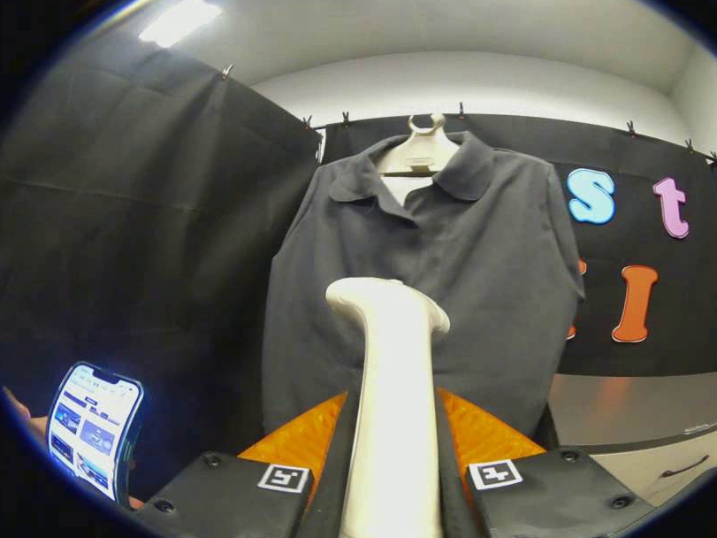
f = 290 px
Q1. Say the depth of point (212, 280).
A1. 84.2 cm

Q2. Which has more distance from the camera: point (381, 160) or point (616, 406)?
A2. Point (381, 160)

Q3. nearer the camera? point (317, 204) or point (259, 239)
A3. Point (317, 204)

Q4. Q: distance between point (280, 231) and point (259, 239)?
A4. 14.4 cm

